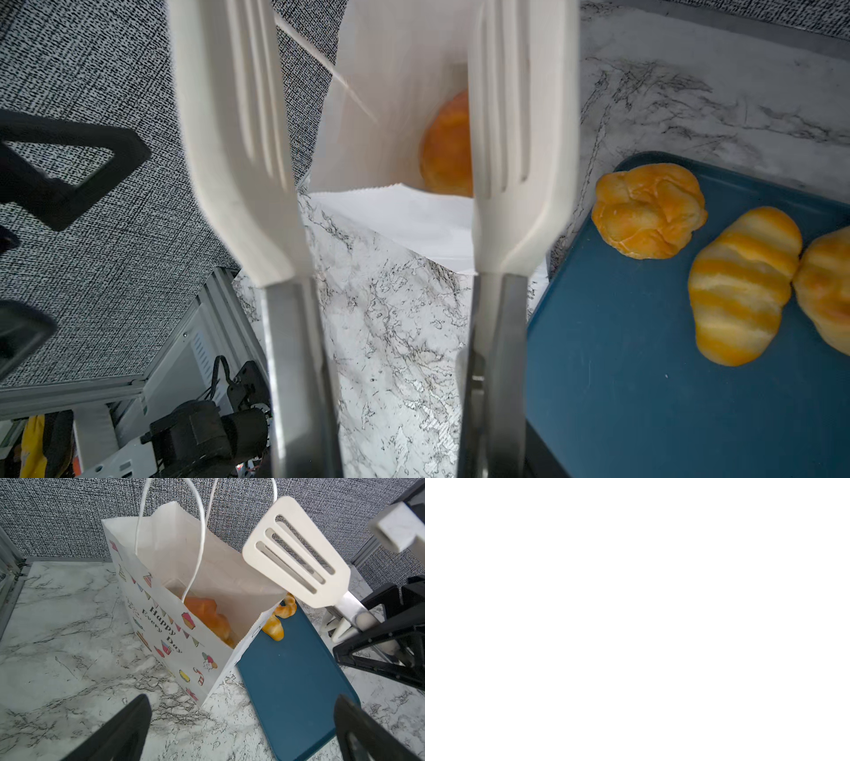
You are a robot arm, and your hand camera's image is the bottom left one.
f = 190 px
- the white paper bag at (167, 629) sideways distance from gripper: 3.8 inches to the left
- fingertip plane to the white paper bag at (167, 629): 5.9 inches
